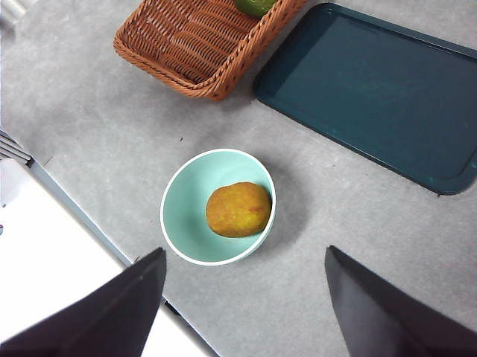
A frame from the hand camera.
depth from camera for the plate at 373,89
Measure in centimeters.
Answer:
38.3
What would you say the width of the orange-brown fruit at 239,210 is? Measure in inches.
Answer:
2.7
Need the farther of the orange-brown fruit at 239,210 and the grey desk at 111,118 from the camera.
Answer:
grey desk
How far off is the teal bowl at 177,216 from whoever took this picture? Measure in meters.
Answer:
0.357
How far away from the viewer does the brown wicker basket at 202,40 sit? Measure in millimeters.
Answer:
481
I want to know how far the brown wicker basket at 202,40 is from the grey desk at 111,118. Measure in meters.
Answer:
0.172
